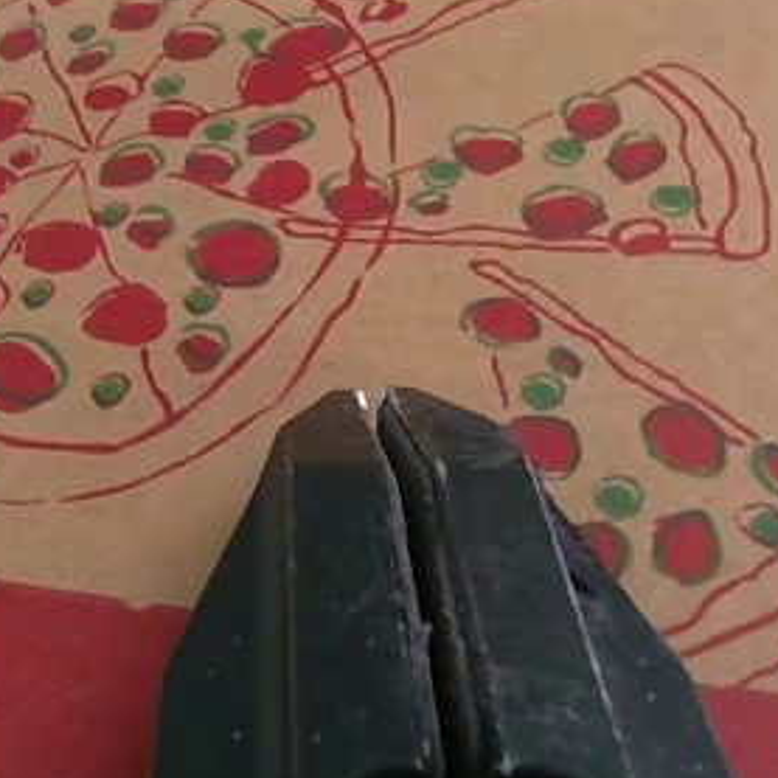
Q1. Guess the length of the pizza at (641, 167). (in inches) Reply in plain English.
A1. I'd guess 1.4 in.

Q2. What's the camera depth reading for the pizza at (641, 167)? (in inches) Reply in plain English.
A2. It's 4.9 in away.

